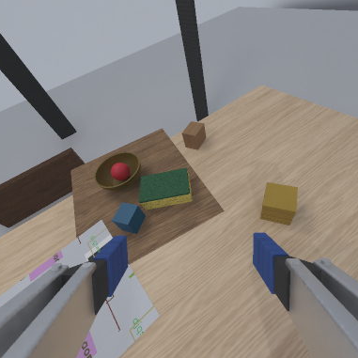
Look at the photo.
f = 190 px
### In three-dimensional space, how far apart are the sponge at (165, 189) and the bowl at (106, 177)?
0.167 m

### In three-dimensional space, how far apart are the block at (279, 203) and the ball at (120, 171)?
0.309 m

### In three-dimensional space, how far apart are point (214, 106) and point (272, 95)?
1.806 m

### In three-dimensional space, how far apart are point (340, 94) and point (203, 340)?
2.511 m

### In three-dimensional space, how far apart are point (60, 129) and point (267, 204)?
2.753 m

